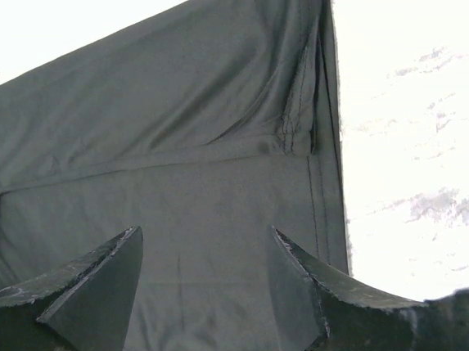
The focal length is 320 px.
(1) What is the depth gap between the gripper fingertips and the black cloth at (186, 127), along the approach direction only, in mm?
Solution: 125 mm
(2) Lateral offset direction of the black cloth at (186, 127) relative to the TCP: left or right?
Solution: left
